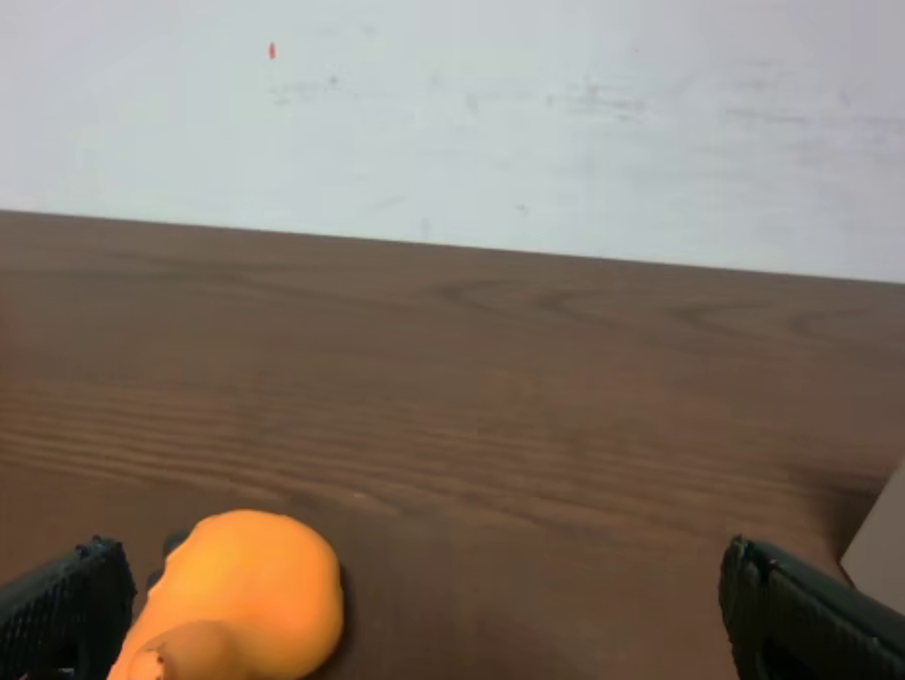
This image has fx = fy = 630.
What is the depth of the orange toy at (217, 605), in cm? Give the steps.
Real size ≈ 6.9 cm
Endpoints: (146, 605), (342, 605)
Size in the image = 342 - 146 = 196 px
Distance = focal length × real size / size in the image = 630 × 6.9 / 196 = 22.2 cm
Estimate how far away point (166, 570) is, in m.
0.224
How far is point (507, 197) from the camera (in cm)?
57.4
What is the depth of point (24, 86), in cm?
56.7
